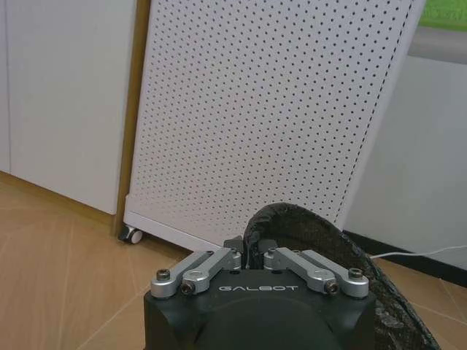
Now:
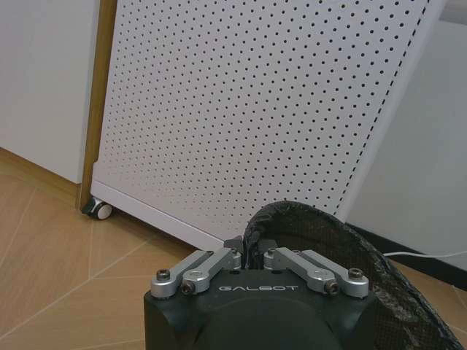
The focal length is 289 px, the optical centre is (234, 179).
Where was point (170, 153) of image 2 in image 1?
[194, 185]
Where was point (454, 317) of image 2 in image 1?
[440, 305]
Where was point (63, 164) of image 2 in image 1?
[99, 199]
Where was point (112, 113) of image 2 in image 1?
[141, 155]
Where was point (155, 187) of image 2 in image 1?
[181, 213]
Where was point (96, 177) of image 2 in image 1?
[129, 208]
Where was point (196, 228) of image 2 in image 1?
[219, 246]
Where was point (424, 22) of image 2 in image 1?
[387, 81]
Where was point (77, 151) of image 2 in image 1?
[112, 187]
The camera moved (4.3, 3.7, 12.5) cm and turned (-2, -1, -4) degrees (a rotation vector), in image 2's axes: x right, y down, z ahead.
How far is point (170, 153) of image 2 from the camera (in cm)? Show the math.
In image 1: (194, 185)
Lens distortion: small
Corrected for the turn = (194, 185) rotated by (2, 1, 4) degrees = (199, 172)
Shift in x = 199 - 170 = 29 px
Pixels from centre = 199 - 234 = -35 px
Depth = (focal length · move right - pixels from centre · move ahead) / shift = (289 · 4.3 - (-35) · 12.5) / 29 = (1242.7 - (-437.5)) / 29 = 1680.2 / 29 = 57.9 cm
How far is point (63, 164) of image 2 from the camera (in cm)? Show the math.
In image 1: (99, 199)
Lens distortion: small
Corrected for the turn = (99, 199) rotated by (2, 1, 4) degrees = (105, 180)
Shift in x = 105 - 63 = 42 px
Pixels from centre = 105 - 234 = -129 px
Depth = (focal length · move right - pixels from centre · move ahead) / shift = (289 · 4.3 - (-129) · 12.5) / 42 = (1242.7 - (-1612.5)) / 42 = 2855.2 / 42 = 68.0 cm
